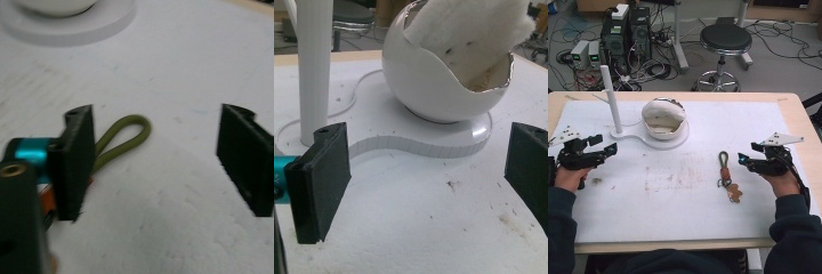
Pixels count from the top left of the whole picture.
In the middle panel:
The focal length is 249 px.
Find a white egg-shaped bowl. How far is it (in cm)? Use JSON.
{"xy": [444, 74], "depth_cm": 20.7}
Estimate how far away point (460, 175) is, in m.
0.234
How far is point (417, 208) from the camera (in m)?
0.192
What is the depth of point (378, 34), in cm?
253.6
